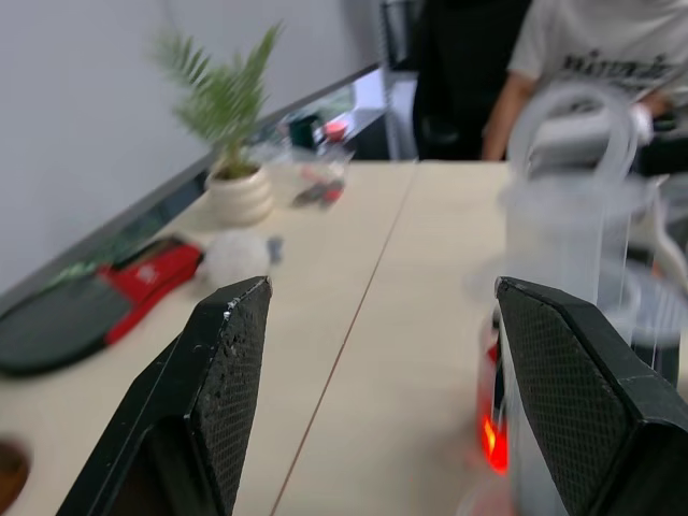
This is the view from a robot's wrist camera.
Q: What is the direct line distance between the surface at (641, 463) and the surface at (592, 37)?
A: approx 120.2 centimeters
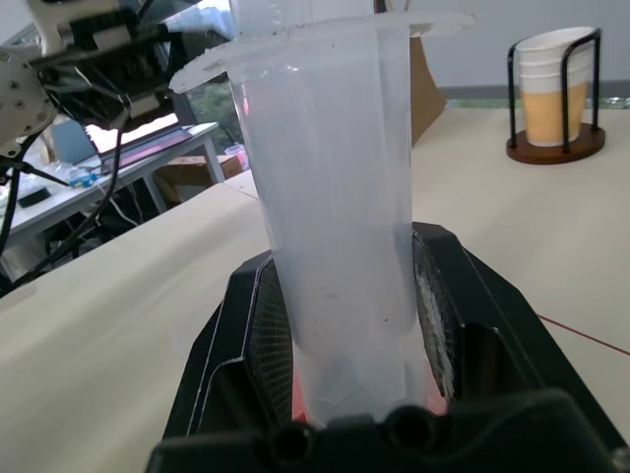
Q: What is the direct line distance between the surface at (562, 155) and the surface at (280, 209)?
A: approx 50.4 centimeters
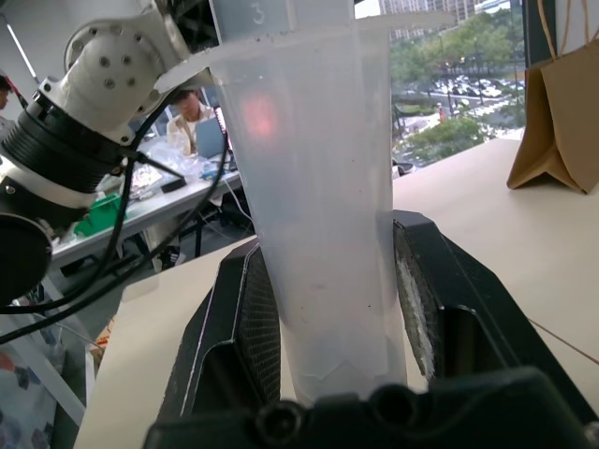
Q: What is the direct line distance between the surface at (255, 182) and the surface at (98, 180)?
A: approx 20.8 centimeters
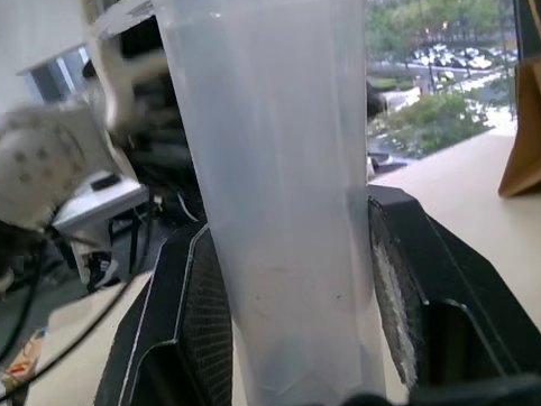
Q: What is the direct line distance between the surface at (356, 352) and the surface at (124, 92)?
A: approx 13.8 centimeters
